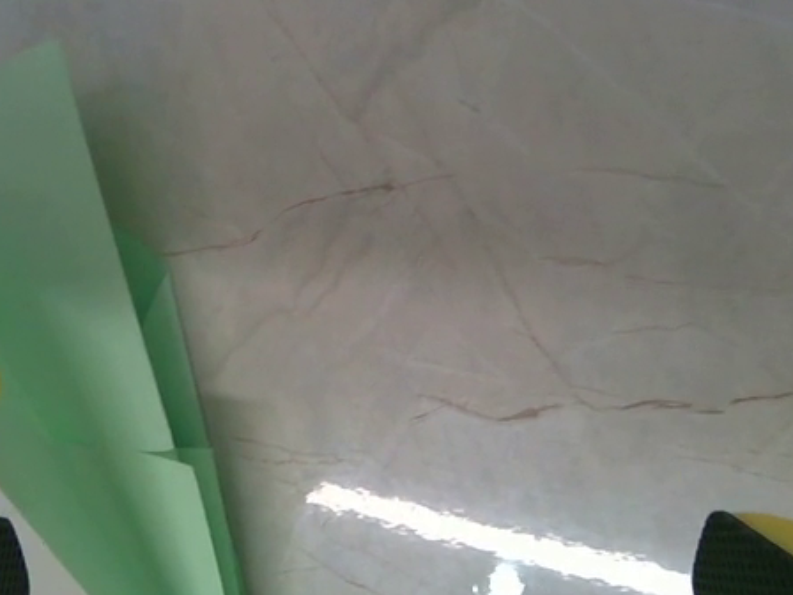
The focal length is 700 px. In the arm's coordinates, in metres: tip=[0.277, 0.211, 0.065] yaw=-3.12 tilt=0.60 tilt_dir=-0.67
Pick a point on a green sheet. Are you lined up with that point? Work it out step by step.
Green sheet: pixel (98, 447)
Where the gripper would land, going straight down: (484, 436)
Gap right in the image ≈ -0.099 m
Gap up in the image ≈ -0.013 m
Image right, in the arm's axes = (cos(yaw), sin(yaw)) = (cos(-3.12), sin(-3.12)) = (-1.000, -0.022)
Image up, in the arm's axes = (-sin(yaw), cos(yaw)) = (0.022, -1.000)
Move = gap right * image right + gap up * image up = -0.099 * (-1.000, -0.022) + (-0.013) * (0.022, -1.000) = (0.099, 0.015) m
Target = tip + move = (0.277, 0.211) + (0.099, 0.015) = (0.376, 0.226) m
Length of the move = sqrt(0.099^2 + 0.015^2) = 0.100 m
Lined up (within 0.02 m)? 0.100 >= 0.02, so no
